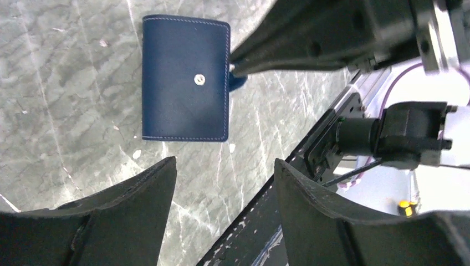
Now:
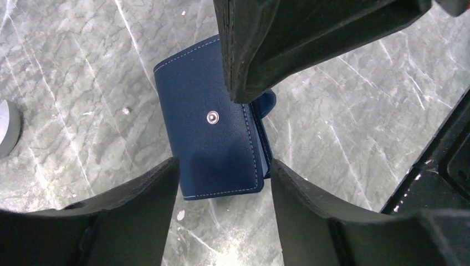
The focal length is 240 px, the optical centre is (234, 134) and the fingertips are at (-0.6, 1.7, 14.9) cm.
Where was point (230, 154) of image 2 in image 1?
[209, 109]
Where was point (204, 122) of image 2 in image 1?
[191, 81]
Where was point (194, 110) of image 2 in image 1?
[185, 68]
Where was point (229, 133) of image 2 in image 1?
[211, 95]
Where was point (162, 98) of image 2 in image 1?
[150, 46]
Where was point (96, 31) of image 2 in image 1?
out of view
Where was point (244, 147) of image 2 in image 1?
[221, 107]
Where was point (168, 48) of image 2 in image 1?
[156, 2]
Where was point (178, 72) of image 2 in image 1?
[174, 31]
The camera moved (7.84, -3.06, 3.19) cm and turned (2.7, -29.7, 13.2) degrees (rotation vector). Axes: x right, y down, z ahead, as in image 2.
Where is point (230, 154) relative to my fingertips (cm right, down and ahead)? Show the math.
Match in image 1: (209, 109)
Lens distortion: small
Corrected for the turn = (209, 109) rotated by (-2.7, 29.7, -13.2) degrees = (334, 111)
Parallax in x = 334 - 230 = 104 px
Pixels from centre = 334 - 234 = 100 px
Depth = (focal length * move right - pixels from centre * move ahead) / parallax = (240 * 7.84 - 100 * 3.19) / 104 = (1881.6 - 319) / 104 = 1562.6 / 104 = 15.0 cm
Right of the camera = (x - centre x) * depth / focal length = (230 - 234) * 15.0 / 240 = -0.2 cm
Down from the camera = (y - centre y) * depth / focal length = (154 - 134) * 15.0 / 240 = 1.2 cm
From the fingertips = (right, down, depth) - fingertips = (-0.2, 1.2, 15.0) - (-0.6, 1.7, 14.9) = (0.4, -0.5, 0.1) cm
Would closing now pinch that exact spot? yes
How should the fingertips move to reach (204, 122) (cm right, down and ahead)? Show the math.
Match in image 1: (191, 81)
Lens distortion: small
Corrected for the turn = (191, 81) rotated by (-2.7, 29.7, -13.2) degrees = (307, 88)
Parallax in x = 307 - 204 = 103 px
Pixels from centre = 307 - 234 = 73 px
Depth = (focal length * move right - pixels from centre * move ahead) / parallax = (240 * 7.84 - 73 * 3.19) / 103 = (1881.6 - 232.87) / 103 = 1648.73 / 103 = 16.0 cm
Right of the camera = (x - centre x) * depth / focal length = (204 - 234) * 16.0 / 240 = -2.0 cm
Down from the camera = (y - centre y) * depth / focal length = (122 - 134) * 16.0 / 240 = -0.8 cm
From the fingertips = (right, down, depth) - fingertips = (-2.0, -0.8, 16.0) - (-0.6, 1.7, 14.9) = (-1.4, -2.5, 1.1) cm
Would closing now pinch that exact spot? no
